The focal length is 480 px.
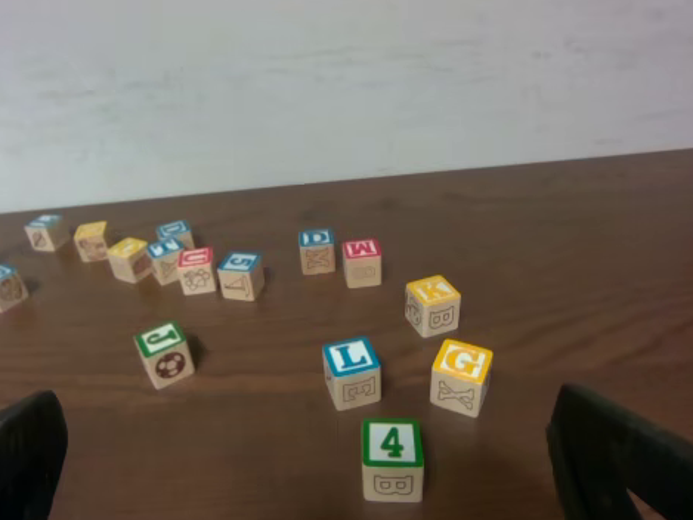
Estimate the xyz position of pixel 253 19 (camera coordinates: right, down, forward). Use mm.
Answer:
(-103, -265, 519)

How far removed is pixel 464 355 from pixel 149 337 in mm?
212

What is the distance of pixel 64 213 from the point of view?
58.4 centimetres

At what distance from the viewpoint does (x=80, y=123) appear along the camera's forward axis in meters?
0.551

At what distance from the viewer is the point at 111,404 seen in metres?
0.316

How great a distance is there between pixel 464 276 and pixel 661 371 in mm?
153

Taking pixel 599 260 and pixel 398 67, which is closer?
pixel 599 260

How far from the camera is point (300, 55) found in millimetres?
544

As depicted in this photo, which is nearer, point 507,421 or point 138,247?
point 507,421

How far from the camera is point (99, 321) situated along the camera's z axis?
1.287ft

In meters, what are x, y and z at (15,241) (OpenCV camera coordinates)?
(-0.390, -0.022, 0.526)

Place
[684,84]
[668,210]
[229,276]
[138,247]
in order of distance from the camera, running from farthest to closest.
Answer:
1. [684,84]
2. [668,210]
3. [138,247]
4. [229,276]

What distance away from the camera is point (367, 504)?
0.254 meters

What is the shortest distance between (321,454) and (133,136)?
0.463 metres

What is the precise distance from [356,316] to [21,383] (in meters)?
0.259

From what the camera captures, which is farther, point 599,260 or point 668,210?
point 668,210

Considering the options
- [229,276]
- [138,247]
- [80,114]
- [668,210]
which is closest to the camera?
[229,276]

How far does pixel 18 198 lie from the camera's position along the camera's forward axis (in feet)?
1.936

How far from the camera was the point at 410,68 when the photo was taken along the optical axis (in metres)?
0.565

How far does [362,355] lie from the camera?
0.305 metres

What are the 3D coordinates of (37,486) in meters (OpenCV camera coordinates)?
(-0.052, 0.038, 0.075)

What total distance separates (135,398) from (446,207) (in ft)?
1.221

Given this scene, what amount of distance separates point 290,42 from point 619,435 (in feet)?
1.781
